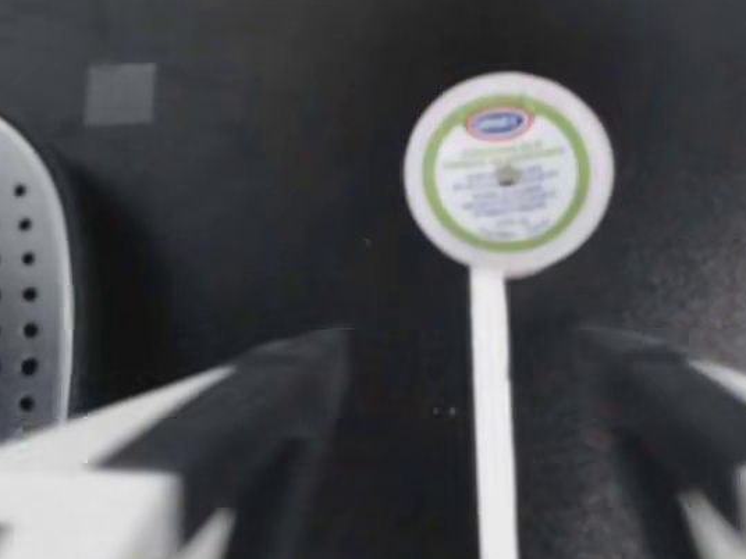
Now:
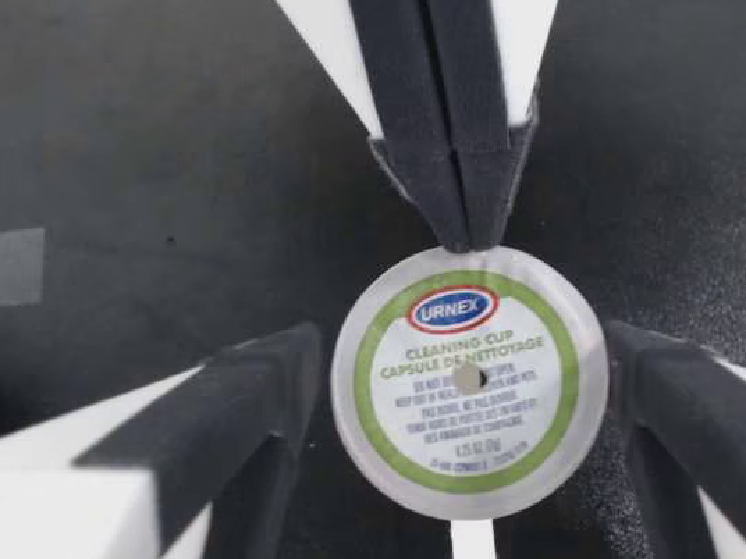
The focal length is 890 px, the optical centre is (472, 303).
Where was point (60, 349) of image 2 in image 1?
[167, 159]
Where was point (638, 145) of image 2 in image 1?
[635, 25]
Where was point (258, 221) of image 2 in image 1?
[330, 67]
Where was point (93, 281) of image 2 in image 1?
[195, 107]
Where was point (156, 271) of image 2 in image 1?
[246, 102]
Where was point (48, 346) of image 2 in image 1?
[157, 157]
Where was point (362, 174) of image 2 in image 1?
[415, 35]
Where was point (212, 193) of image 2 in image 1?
[293, 43]
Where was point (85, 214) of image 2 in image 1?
[189, 54]
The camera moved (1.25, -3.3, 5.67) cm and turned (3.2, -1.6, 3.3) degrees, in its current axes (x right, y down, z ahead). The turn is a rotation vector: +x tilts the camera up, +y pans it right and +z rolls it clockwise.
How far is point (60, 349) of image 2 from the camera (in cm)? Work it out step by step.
Match in image 1: (167, 159)
Lens distortion: small
Without the rotation = (167, 159) rotated by (-3.2, 1.6, -3.3) degrees = (190, 227)
Shift in x = 190 − 60 = 130 px
Pixels from centre = 190 − 472 = -282 px
Depth = (focal length × move right − pixels from centre × move ahead) / shift = (890 × 1.25 − (-282) × 5.67) / 130 = (1112.5 − (-1598.94)) / 130 = 2711.44 / 130 = 20.9 cm
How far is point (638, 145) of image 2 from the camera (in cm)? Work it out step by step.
Match in image 1: (635, 25)
Lens distortion: small
Without the rotation = (635, 25) rotated by (-3.2, 1.6, -3.3) degrees = (643, 68)
Shift in y = 68 − 145 = -77 px
Pixels from centre = 68 − 303 = -235 px
Depth = (focal length × move down − pixels from centre × move ahead) / shift = (890 × (-3.3) − (-235) × 5.67) / (-77) = (-2937 − (-1332.45)) / (-77) = -1604.55 / (-77) = 20.8 cm
